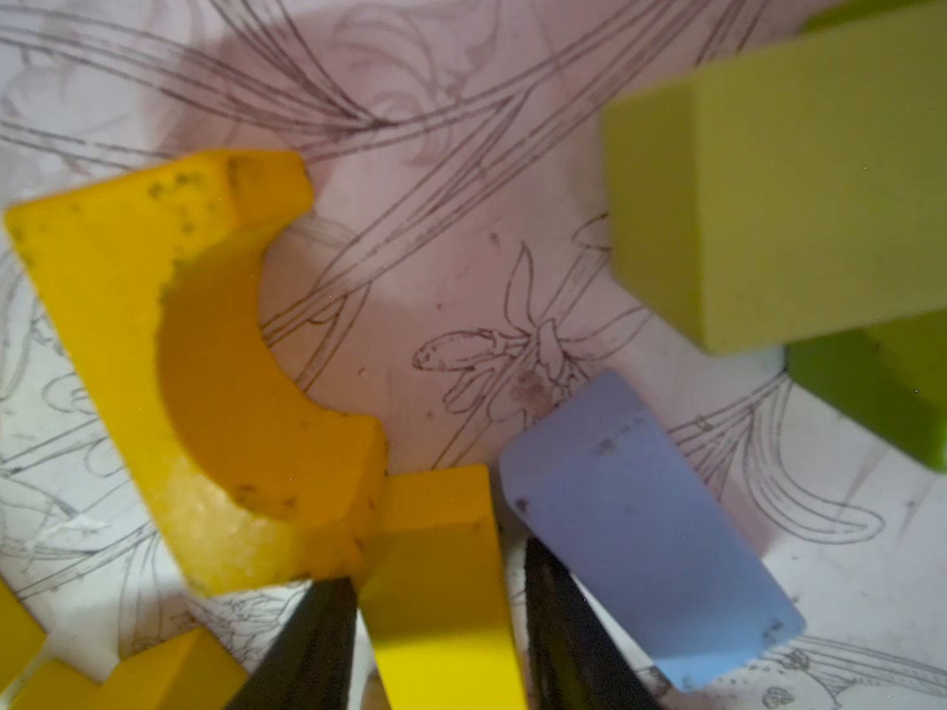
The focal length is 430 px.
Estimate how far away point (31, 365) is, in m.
0.088
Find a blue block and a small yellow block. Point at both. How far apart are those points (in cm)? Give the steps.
Blue block: pixel (644, 528), depth ≈ 7.7 cm
Small yellow block: pixel (436, 517), depth ≈ 8.2 cm
Difference in the image plane ≈ 3.8 cm
Depth difference = 8.2 - 7.7 = 0.5 cm
Straight-line distance = √(difference in the image plane² + depth difference²) = √(3.8² + 0.5²) = 3.8 cm
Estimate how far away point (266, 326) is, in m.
0.084
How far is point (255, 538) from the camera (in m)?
0.062
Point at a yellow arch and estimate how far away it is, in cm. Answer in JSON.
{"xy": [212, 373], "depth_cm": 6.6}
